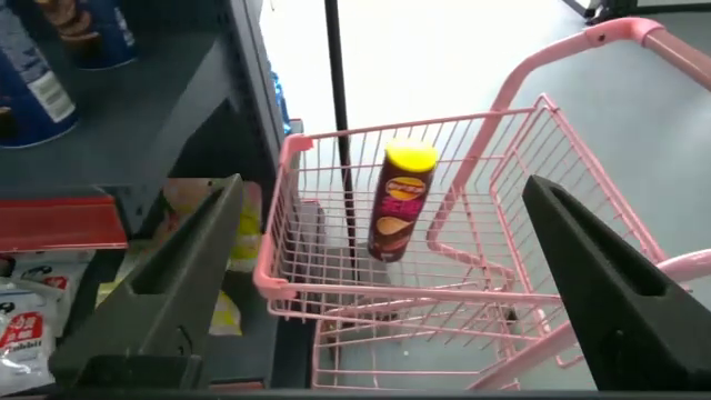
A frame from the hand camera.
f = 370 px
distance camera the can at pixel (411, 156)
42.9cm
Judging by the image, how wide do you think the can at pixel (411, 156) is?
6.1cm
